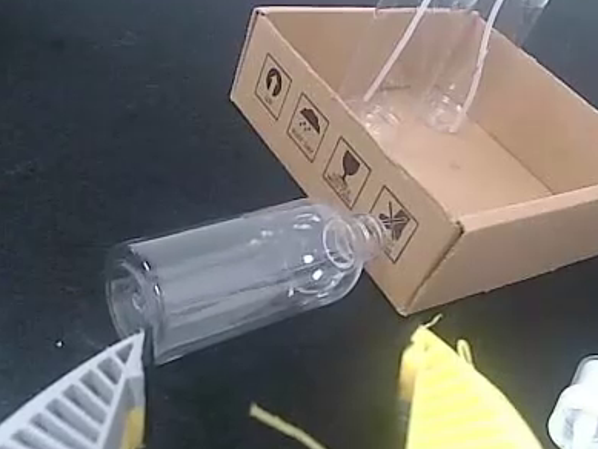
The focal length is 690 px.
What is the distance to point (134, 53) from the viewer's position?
0.379m

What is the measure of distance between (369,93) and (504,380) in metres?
0.174

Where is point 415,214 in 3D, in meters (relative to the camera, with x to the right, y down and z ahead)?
(0.045, -0.004, 0.272)

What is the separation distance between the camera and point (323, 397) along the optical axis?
0.262 m

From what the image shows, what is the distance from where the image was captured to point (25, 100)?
1.055 feet

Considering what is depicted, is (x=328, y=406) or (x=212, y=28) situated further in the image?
(x=212, y=28)

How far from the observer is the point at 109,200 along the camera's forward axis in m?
0.293

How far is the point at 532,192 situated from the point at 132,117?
0.217m

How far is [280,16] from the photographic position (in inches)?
13.00

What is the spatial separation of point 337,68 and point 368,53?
0.060ft

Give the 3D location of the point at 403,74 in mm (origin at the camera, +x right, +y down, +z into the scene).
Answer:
(58, -83, 394)

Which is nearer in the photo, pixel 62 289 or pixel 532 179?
pixel 62 289

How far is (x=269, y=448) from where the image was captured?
0.775 ft

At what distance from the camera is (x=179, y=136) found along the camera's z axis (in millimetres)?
340

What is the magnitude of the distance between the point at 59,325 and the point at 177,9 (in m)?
0.254

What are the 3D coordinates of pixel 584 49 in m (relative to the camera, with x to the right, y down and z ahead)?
(0.234, -0.143, 0.597)

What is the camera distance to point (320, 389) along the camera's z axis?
0.263 m

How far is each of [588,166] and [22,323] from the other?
288 mm

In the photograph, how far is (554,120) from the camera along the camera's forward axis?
0.385 m

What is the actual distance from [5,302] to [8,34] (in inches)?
6.97

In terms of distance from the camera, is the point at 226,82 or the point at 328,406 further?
the point at 226,82
